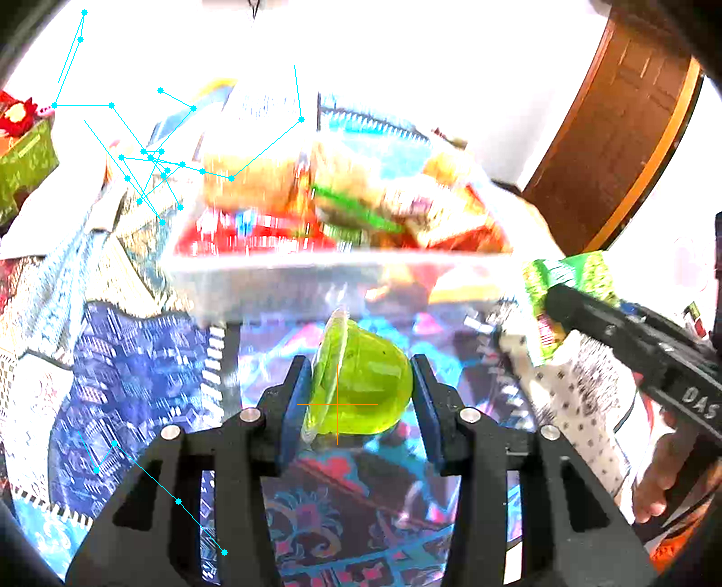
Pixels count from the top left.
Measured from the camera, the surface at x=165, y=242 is 22.2 cm away.
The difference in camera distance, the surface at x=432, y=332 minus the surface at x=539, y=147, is -138.2 cm.
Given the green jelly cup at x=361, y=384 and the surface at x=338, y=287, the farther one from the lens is the surface at x=338, y=287.
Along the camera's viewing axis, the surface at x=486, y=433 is 6.7 cm out.
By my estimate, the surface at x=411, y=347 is 19.1 cm from the camera.
